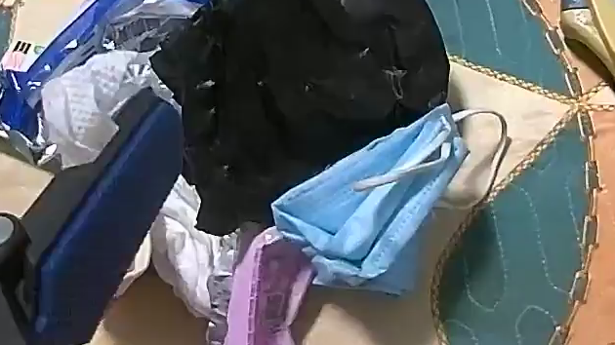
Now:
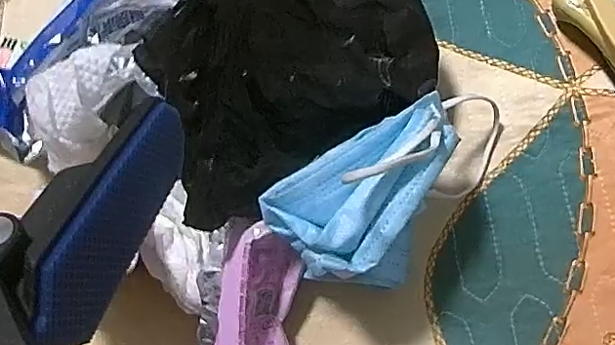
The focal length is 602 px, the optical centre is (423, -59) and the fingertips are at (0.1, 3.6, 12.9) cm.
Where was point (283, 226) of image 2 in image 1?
[295, 232]
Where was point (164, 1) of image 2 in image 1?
[180, 10]
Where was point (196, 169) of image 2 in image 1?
[212, 175]
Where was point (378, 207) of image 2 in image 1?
[388, 215]
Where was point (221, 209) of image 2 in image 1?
[233, 214]
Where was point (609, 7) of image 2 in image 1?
out of view
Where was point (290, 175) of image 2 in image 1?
[303, 183]
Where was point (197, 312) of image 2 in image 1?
[207, 315]
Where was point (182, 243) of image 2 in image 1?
[193, 247]
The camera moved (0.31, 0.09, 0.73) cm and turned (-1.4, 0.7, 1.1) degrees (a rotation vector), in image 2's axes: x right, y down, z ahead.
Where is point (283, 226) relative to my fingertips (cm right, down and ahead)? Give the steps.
In image 1: (295, 232)
Lens distortion: too large to triangulate
Depth by eye ≈ 21.3 cm
Right of the camera ≈ -5.5 cm
Down from the camera ≈ 11.2 cm
Offset = (right, down, depth) − fingertips = (-5.5, 11.2, 21.3) − (0.1, 3.6, 12.9) = (-5.6, 7.6, 8.4) cm
Is that point where the fingertips would close? no
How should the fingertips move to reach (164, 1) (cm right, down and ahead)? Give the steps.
In image 1: (180, 10)
Lens distortion: too large to triangulate
Depth by eye ≈ 28.8 cm
Right of the camera ≈ -13.3 cm
Down from the camera ≈ 3.1 cm
Offset = (right, down, depth) − fingertips = (-13.3, 3.1, 28.8) − (0.1, 3.6, 12.9) = (-13.4, -0.5, 15.9) cm
Is that point where the fingertips would close? no
